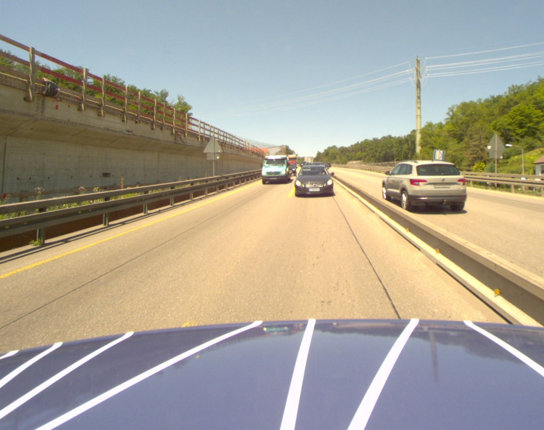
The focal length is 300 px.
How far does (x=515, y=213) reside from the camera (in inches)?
339

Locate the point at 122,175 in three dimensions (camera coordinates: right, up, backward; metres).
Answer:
(-7.79, 2.22, -17.36)

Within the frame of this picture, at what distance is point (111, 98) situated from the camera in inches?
549

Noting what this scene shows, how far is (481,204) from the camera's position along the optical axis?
21.5ft

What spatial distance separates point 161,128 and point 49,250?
41.7ft

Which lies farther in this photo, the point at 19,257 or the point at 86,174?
the point at 86,174

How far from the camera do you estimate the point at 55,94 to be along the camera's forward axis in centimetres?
1085

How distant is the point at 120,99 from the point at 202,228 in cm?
962

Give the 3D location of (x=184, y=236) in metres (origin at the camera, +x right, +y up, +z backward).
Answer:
(-2.08, -0.46, -8.02)

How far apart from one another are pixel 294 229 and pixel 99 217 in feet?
16.3

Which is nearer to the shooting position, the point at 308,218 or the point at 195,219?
the point at 308,218

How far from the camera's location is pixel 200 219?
33.4 ft

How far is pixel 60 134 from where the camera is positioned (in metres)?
12.3

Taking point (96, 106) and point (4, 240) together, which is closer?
point (4, 240)

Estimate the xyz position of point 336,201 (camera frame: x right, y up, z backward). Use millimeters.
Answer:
(2903, 630, -13080)

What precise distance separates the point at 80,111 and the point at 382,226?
12.0 m

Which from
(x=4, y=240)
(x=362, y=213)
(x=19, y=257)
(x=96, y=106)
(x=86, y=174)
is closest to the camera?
(x=4, y=240)

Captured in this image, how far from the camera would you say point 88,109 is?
12.9m

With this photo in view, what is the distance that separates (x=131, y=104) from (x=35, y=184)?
5556 millimetres

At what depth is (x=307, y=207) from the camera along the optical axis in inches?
456

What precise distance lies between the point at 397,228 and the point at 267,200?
8387mm

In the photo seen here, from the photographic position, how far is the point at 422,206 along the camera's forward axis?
7.46 meters

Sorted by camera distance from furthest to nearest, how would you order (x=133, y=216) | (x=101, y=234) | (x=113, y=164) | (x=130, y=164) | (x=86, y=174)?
(x=130, y=164) → (x=113, y=164) → (x=86, y=174) → (x=133, y=216) → (x=101, y=234)
